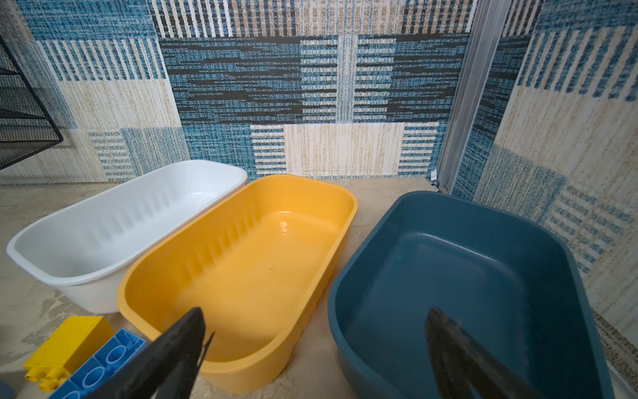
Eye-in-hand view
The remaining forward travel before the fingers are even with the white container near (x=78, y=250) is 16.7 cm.
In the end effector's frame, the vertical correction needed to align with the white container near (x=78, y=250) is 9.6 cm down.
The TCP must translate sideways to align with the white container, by 29.8 cm to the left.
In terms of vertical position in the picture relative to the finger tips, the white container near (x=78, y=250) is further up.
